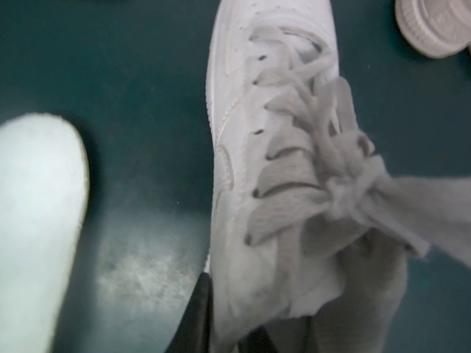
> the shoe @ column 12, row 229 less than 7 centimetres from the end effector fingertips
Nope.
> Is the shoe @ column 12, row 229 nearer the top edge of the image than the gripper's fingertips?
Yep.
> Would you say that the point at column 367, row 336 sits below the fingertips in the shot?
Yep.
